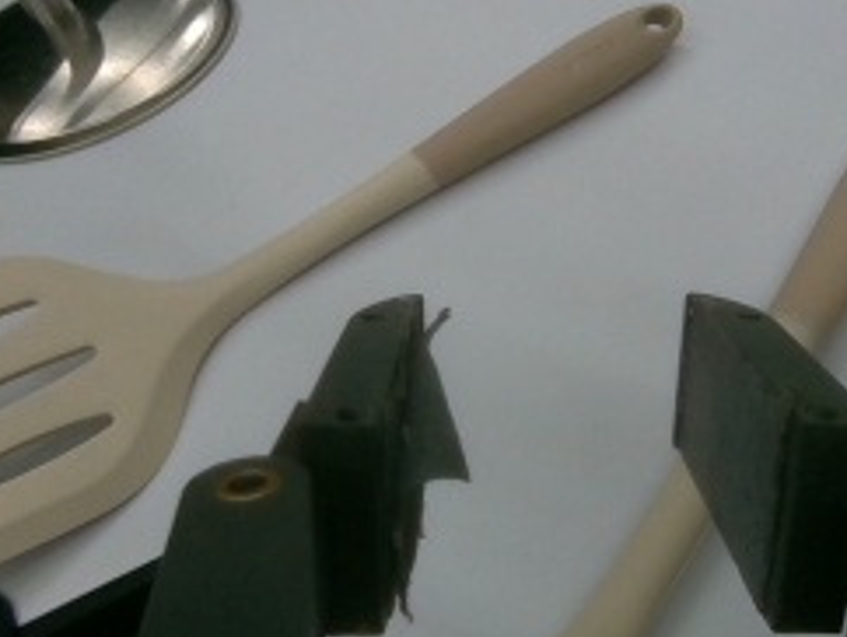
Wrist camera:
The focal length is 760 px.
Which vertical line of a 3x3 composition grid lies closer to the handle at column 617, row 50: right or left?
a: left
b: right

b: right

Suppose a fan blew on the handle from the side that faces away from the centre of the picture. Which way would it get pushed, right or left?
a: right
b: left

b: left

